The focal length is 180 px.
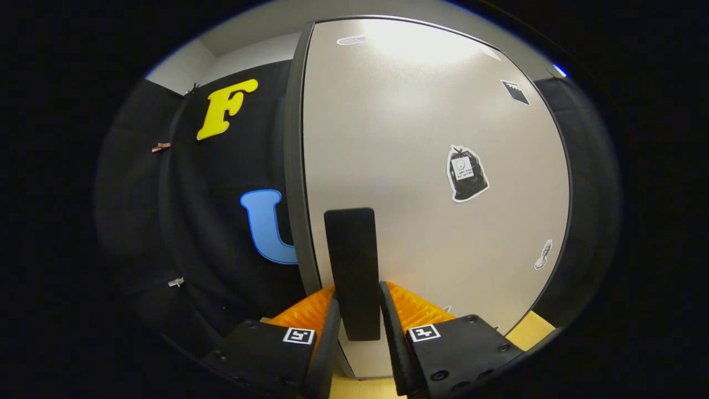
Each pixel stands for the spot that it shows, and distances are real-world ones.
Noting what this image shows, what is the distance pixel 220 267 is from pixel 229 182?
378 mm

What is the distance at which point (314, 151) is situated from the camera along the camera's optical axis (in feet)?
0.527

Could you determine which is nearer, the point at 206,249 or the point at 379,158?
the point at 379,158

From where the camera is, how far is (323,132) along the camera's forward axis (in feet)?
0.518

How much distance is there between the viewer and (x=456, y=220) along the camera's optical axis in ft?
0.547

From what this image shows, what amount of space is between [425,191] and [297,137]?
5.39 inches

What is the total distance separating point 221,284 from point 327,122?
2.586 ft

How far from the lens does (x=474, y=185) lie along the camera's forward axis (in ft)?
0.537

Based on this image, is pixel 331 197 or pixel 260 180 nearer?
pixel 331 197

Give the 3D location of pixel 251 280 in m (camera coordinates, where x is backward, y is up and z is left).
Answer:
(-0.543, -0.320, 0.408)

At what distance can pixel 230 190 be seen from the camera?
523 millimetres

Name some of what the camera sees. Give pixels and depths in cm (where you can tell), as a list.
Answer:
- pale grey shoe cabinet door [432,166]: 16.1 cm
- black sticker [467,173]: 16.3 cm
- tall black handle [353,266]
- black cloth booth wall [221,221]: 52.0 cm

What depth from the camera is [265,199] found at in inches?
21.01

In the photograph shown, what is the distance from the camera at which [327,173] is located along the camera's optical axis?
0.163 m

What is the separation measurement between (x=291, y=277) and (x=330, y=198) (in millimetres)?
540

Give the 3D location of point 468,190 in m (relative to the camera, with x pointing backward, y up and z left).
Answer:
(-0.164, 0.019, -0.113)

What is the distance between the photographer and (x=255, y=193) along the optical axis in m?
0.531
